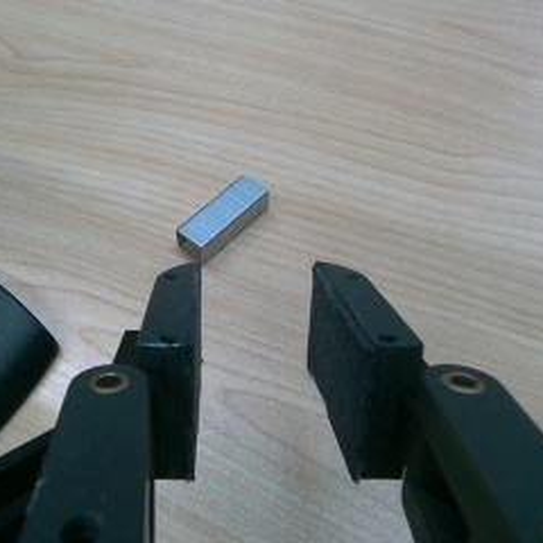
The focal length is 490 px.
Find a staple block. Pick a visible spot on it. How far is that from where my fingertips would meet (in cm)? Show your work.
Where the fingertips would meet: pixel (255, 299), depth ≈ 11.2 cm
Staple block: pixel (222, 216), depth ≈ 16.9 cm
Ahead = object depth - fingertip depth = 16.9 - 11.2 = 5.7 cm
Right of the fingertips ≈ -0.7 cm
Down from the fingertips ≈ -2.5 cm
Total distance = √(ahead² + right² + down²) = √(5.7² + (-0.7)² + (-2.5)²) = 6.3 cm
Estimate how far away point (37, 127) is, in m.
0.22
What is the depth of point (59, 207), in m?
0.19
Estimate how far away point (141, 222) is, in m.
0.18
